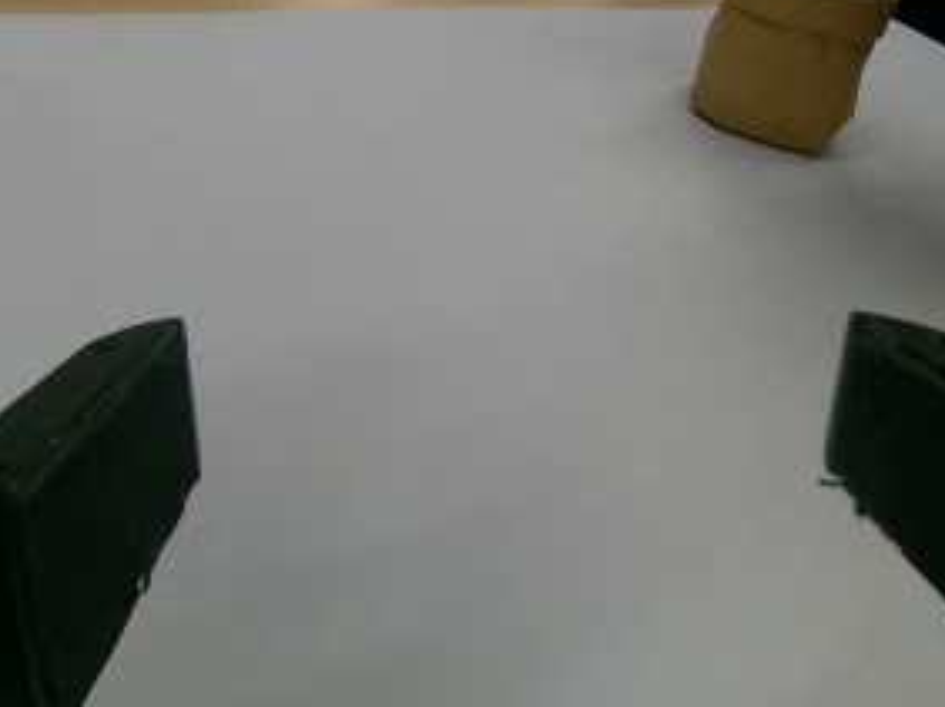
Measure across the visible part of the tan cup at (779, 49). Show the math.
True span ≈ 7.2 cm
Endpoints: (713, 26), (858, 77)
Apparent span = √((858 - 713)² + (77 - 26)²) = 154 px
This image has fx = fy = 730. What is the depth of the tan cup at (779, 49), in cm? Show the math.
Distance = focal length · true span / apparent span = 730 · 7.2 / 154 = 34.1 cm
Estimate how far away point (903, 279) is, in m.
0.297
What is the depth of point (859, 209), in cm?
33.5
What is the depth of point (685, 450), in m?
0.209
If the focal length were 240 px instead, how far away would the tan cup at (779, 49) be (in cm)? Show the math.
Distance = focal length · true span / apparent span = 240 · 7.2 / 154 = 11.2 cm
